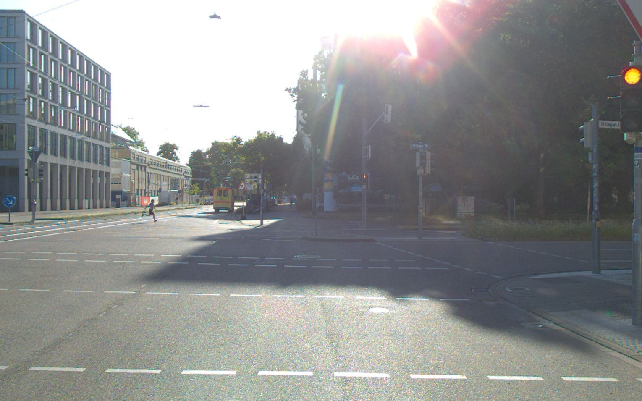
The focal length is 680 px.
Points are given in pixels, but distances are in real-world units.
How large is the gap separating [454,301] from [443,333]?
2.84 metres

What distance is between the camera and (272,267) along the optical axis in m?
15.8

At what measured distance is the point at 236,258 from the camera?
17.7m

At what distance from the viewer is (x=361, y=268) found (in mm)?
15927

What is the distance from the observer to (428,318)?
9.54 meters

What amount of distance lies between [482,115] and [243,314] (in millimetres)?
35097

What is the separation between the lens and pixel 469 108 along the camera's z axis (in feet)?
138

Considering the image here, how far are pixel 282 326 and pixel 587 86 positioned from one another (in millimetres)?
40253

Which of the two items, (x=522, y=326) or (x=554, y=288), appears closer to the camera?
(x=522, y=326)

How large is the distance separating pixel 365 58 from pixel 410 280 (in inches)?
1497

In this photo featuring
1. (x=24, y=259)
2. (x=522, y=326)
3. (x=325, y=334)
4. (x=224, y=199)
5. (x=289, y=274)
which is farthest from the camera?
(x=224, y=199)

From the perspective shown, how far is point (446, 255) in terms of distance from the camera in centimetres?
1940

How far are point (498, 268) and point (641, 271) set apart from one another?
10.5ft

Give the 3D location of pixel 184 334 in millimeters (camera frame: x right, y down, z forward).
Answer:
(-1592, 1484, 7898)

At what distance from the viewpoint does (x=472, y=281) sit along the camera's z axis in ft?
45.2

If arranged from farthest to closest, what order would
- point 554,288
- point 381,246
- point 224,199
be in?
1. point 224,199
2. point 381,246
3. point 554,288

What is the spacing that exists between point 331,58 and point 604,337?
146 feet

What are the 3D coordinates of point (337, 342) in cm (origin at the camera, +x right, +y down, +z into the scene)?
(19, 154, 773)

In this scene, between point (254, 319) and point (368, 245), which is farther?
point (368, 245)

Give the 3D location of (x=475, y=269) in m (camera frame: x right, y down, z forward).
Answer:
(3.64, 1.55, 16.06)

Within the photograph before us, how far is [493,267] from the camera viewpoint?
16.5 metres

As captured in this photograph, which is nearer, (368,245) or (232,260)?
(232,260)

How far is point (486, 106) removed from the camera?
42.2m
